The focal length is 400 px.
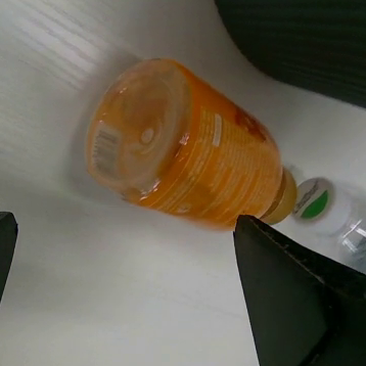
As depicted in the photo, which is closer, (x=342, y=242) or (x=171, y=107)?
(x=171, y=107)

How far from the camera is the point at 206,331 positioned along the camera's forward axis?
0.955 ft

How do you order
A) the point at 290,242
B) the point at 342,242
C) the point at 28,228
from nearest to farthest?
the point at 290,242 → the point at 28,228 → the point at 342,242

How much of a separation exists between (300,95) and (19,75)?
0.167 metres

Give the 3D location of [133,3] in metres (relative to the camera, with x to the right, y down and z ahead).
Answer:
(-0.024, -0.086, 0.189)

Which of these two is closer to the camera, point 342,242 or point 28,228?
point 28,228

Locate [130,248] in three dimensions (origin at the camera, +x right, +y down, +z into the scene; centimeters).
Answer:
(-3.1, 3.8, 23.7)

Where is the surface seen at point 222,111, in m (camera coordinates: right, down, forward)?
(0.015, -0.028, 0.160)

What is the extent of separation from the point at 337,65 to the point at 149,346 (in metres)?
0.208

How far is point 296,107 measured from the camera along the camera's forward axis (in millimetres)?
256

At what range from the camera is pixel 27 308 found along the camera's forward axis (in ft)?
0.720

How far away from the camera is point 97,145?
183 mm

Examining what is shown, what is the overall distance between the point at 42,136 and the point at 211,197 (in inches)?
3.50

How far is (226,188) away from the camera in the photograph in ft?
0.547

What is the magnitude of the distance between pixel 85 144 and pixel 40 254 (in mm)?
65

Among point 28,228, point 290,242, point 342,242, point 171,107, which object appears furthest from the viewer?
point 342,242

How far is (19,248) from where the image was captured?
0.205 metres

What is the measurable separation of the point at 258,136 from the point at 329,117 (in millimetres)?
113

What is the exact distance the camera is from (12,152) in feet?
0.612

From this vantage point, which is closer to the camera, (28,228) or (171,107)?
(171,107)

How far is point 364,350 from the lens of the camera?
6.9cm

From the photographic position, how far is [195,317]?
281mm

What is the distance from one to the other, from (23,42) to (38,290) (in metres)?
0.133
